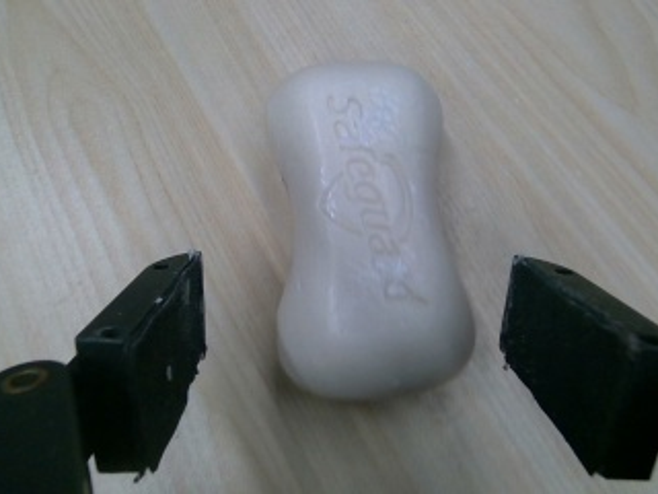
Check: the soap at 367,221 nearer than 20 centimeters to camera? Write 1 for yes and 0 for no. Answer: 1
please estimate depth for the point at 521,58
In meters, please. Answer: Estimated at 0.16 meters.
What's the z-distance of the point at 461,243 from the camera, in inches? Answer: 6 inches from the camera.
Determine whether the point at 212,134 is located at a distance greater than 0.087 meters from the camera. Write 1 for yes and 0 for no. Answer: 1
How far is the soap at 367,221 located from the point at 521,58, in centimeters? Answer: My estimate is 10 centimeters.
